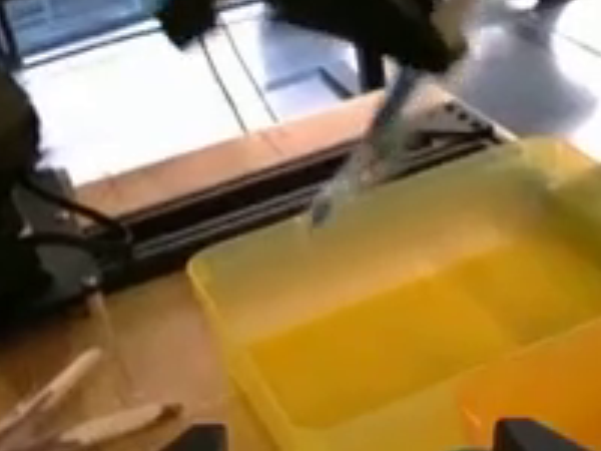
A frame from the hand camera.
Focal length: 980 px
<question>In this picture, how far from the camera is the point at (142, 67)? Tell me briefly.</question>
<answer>3.50 m from the camera.</answer>
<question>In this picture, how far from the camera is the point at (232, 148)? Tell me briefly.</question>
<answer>0.84 m from the camera.</answer>
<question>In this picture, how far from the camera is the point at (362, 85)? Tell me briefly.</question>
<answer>2.74 m from the camera.</answer>
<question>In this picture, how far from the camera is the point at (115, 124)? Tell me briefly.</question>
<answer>3.09 m from the camera.</answer>
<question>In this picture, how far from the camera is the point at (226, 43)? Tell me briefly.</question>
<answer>3.56 m from the camera.</answer>
